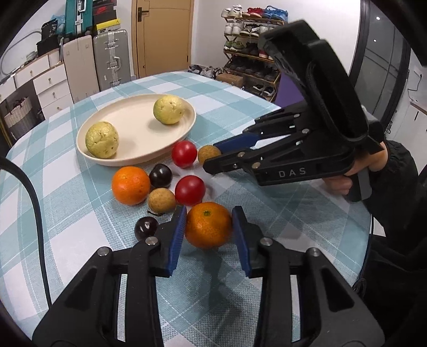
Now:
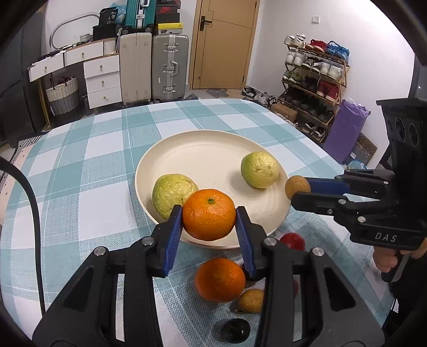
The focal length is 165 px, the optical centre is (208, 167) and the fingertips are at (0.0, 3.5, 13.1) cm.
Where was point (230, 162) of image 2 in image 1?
[148, 114]
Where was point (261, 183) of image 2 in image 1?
[168, 117]
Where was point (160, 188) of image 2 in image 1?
[88, 133]
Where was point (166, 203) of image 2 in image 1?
[91, 140]
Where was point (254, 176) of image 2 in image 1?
[161, 113]
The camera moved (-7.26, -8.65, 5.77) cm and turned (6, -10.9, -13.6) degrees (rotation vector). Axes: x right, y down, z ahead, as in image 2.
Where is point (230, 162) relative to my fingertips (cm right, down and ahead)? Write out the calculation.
Match in image 1: (148, 114)
Lens distortion: too large to triangulate
Estimated depth ≈ 28.4 cm
Right of the camera = (x - centre x) · depth / focal length = (230 - 208) · 28.4 / 165 = 3.8 cm
Down from the camera = (y - centre y) · depth / focal length = (162 - 167) · 28.4 / 165 = -0.9 cm
From the fingertips = (right, down, depth) - fingertips = (3.8, -0.9, 28.4) - (0.0, 3.5, 13.1) = (3.8, -4.4, 15.3) cm
Between the fingers? no
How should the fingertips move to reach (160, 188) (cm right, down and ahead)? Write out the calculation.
Match in image 1: (88, 133)
Lens distortion: too large to triangulate
Estimated depth ≈ 16.5 cm
Right of the camera ≈ -5.1 cm
Down from the camera ≈ 2.2 cm
From the fingertips = (right, down, depth) - fingertips = (-5.1, 2.2, 16.5) - (0.0, 3.5, 13.1) = (-5.1, -1.3, 3.4) cm
Between the fingers? no
